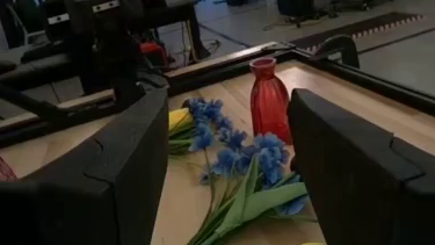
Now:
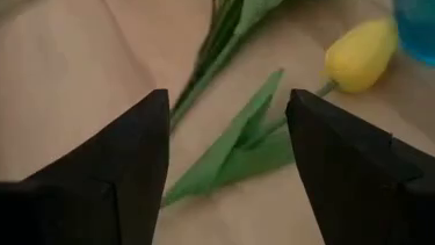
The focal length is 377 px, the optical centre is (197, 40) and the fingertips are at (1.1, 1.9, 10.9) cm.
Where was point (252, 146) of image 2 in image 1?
out of view
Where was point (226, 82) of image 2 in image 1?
out of view
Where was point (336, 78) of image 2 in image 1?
out of view
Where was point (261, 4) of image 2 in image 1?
[239, 214]
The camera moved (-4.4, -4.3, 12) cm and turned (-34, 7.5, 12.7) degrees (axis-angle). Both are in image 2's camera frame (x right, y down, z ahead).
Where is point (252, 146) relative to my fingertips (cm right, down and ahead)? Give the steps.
Match in image 1: out of view, so can't triangulate
Estimated depth: about 20.8 cm
Right of the camera = (x - centre x) * depth / focal length = (252 - 197) * 20.8 / 377 = 3.0 cm
Down from the camera = (y - centre y) * depth / focal length = (146 - 40) * 20.8 / 377 = 5.8 cm
Offset = (right, down, depth) - fingertips = (3.0, 5.8, 20.8) - (1.1, 1.9, 10.9) = (1.9, 3.9, 9.9) cm
Between the fingers? no
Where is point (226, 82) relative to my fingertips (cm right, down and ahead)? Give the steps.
Match in image 1: out of view, so can't triangulate
Estimated depth: about 25.7 cm
Right of the camera = (x - centre x) * depth / focal length = (226 - 197) * 25.7 / 377 = 2.0 cm
Down from the camera = (y - centre y) * depth / focal length = (82 - 40) * 25.7 / 377 = 2.9 cm
Offset = (right, down, depth) - fingertips = (2.0, 2.9, 25.7) - (1.1, 1.9, 10.9) = (0.9, 1.0, 14.8) cm
Between the fingers? no
